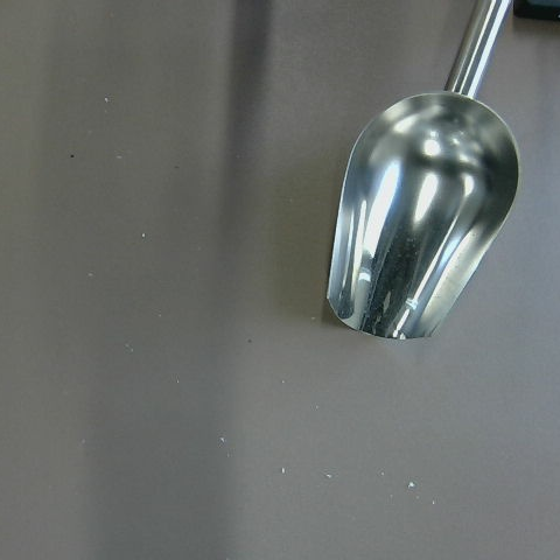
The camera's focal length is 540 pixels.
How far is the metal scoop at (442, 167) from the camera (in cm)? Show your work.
Actual size ≈ 9.3 cm
Edge pixels: (355, 146), (516, 186)
Size in the image = √((516 - 355)² + (186 - 146)²) = 166 px
Distance from the camera = focal length × actual size / size in the image = 540 × 9.3 / 166 = 30.3 cm
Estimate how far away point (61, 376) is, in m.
0.35
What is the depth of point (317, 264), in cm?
34.7
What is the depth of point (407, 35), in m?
0.35
